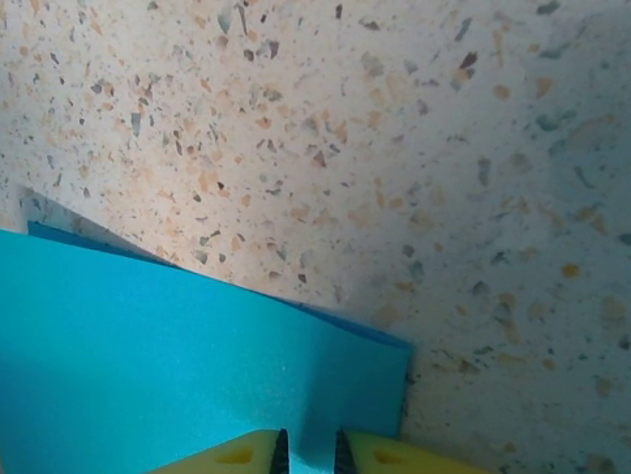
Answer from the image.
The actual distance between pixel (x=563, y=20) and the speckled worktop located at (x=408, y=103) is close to 2 centimeters.
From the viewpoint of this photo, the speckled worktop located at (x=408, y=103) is 7 centimeters away.
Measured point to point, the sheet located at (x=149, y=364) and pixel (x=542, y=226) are 8 centimeters apart.
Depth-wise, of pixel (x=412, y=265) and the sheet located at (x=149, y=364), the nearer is pixel (x=412, y=265).
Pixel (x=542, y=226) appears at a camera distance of 7 centimeters.
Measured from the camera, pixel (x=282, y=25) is 8 centimeters away.
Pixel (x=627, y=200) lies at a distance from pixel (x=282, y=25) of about 5 centimeters.
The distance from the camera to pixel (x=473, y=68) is 7 centimeters.
